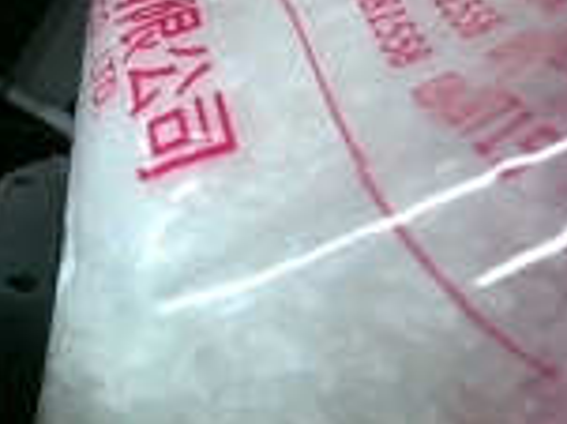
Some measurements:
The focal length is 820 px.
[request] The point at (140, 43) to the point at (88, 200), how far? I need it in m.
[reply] 0.02 m
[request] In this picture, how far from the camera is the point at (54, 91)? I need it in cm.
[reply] 166 cm
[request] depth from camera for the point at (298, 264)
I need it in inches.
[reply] 3 in
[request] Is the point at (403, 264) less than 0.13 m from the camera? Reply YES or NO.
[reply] YES
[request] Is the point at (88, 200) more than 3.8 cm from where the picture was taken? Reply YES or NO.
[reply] YES
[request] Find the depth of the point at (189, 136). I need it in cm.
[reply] 8 cm
